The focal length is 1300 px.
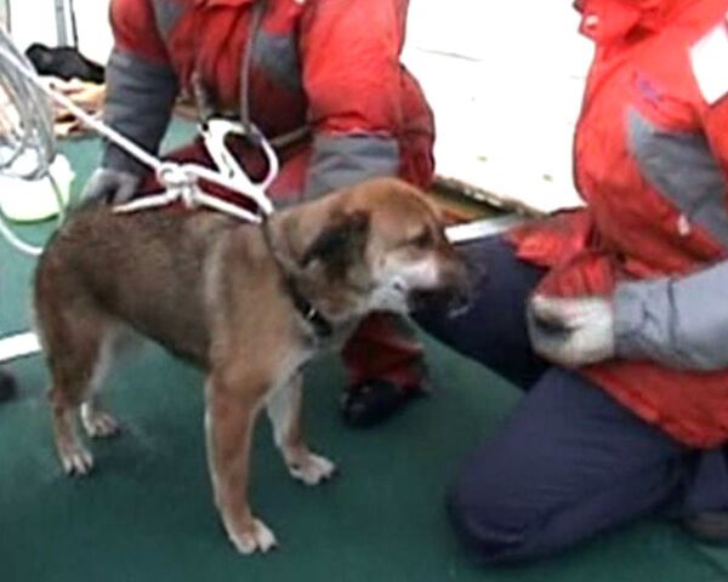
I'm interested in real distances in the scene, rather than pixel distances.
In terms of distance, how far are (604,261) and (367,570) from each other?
0.54 m

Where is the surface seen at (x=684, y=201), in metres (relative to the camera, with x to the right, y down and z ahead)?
(0.39, -0.11, 1.59)

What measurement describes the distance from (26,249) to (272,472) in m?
0.68

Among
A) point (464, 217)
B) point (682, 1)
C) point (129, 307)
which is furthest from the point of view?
point (464, 217)

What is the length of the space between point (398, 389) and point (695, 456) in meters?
0.52

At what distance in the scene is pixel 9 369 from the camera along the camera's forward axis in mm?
2305

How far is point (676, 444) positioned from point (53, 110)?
1094 mm

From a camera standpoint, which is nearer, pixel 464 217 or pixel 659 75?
pixel 659 75

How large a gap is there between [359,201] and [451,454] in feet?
1.82

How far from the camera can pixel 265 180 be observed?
2059mm

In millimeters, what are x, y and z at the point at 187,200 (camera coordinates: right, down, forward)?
(-251, -128, 1844)

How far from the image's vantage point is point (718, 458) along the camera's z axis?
182 centimetres

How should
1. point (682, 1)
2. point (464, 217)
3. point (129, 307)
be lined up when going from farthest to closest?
1. point (464, 217)
2. point (129, 307)
3. point (682, 1)

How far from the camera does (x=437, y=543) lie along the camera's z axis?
6.03 ft

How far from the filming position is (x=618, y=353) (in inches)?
66.0

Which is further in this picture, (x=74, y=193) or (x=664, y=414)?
(x=74, y=193)

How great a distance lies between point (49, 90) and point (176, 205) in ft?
0.82

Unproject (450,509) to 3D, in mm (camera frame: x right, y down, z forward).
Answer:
(123, 311, 1842)

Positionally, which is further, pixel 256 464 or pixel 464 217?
pixel 464 217

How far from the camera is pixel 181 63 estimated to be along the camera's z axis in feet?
6.65

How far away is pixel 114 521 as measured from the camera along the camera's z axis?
1896 mm

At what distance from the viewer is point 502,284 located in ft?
6.63

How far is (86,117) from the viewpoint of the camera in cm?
191
